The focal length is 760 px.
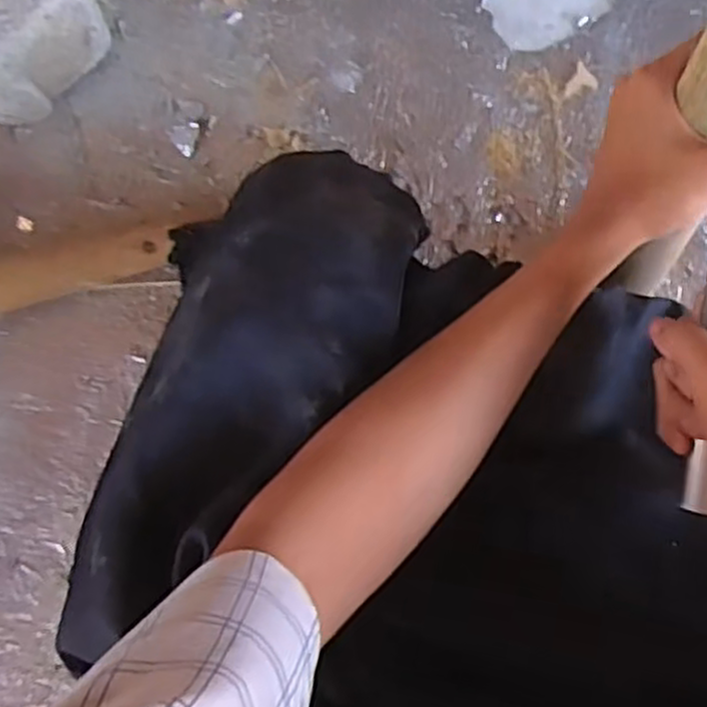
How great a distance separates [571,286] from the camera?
43.8 centimetres

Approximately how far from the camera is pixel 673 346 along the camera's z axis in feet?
1.288

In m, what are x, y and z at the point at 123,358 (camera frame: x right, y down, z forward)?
(-0.168, 0.003, 0.590)

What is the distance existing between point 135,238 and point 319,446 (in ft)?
0.794

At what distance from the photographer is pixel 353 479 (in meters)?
0.392

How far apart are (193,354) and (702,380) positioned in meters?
0.276

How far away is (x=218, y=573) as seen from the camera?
357 mm

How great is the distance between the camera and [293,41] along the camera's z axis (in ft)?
2.081

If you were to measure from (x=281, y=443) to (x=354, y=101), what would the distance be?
32.7cm

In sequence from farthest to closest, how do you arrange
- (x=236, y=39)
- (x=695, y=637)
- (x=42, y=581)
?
1. (x=236, y=39)
2. (x=42, y=581)
3. (x=695, y=637)

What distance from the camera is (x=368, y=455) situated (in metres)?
0.401

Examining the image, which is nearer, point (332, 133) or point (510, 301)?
point (510, 301)

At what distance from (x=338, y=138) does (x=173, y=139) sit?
132mm

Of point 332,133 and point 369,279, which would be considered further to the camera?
point 332,133

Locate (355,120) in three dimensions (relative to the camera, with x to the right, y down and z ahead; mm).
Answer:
(2, -192, 620)

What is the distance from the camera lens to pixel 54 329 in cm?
59.9

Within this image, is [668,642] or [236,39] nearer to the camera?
[668,642]

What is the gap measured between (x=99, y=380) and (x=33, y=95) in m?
0.226

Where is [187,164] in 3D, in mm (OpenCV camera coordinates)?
(-132, -153, 624)

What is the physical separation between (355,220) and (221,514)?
18.6 cm

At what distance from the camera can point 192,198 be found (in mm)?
621

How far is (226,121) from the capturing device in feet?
2.060

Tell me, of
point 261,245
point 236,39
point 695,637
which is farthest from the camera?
point 236,39
